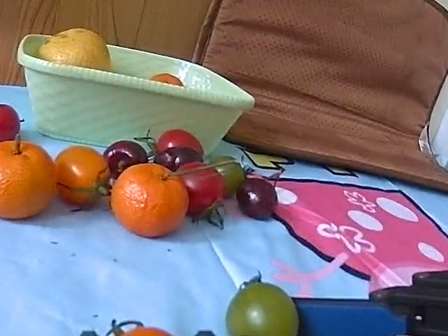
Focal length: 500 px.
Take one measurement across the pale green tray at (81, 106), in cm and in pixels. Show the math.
Actual size ≈ 15.1 cm
Edge pixels: (26, 83), (237, 118)
Size in pixels = √((237 − 26)² + (118 − 83)²) = 214 px
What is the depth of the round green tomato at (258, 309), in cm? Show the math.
Actual size ≈ 2.7 cm
Edge pixels: (227, 309), (296, 310)
Size in pixels = √((296 − 227)² + (310 − 309)²) = 69 px
Distance from the camera = focal length × actual size ÷ size in pixels = 500 × 2.7 ÷ 69 = 19.6 cm
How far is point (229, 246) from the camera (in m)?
0.264
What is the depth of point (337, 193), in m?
0.385
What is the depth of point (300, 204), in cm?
33.6
